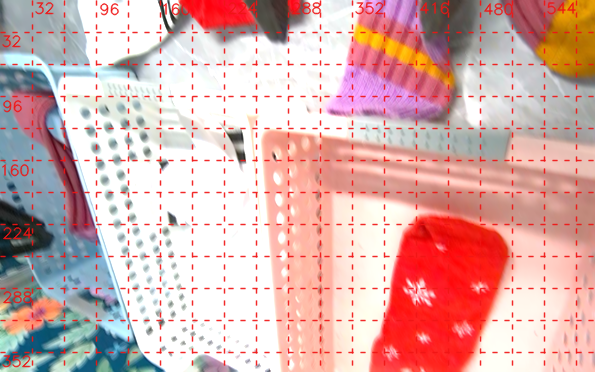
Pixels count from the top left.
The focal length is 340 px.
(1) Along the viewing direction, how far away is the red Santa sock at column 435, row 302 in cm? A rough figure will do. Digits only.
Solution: 26
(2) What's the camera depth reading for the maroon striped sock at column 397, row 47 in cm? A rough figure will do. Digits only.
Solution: 23
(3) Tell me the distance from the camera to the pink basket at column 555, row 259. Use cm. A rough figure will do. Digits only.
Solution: 21
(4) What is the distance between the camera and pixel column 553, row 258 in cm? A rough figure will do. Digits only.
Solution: 21
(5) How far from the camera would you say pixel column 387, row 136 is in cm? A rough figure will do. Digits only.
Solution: 17
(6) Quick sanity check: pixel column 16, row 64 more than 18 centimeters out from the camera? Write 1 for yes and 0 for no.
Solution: 1
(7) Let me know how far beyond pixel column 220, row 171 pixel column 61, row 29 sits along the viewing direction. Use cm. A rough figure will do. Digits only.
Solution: 12
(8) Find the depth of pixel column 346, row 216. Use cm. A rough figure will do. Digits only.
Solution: 30
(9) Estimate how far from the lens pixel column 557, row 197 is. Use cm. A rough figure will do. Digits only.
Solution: 20
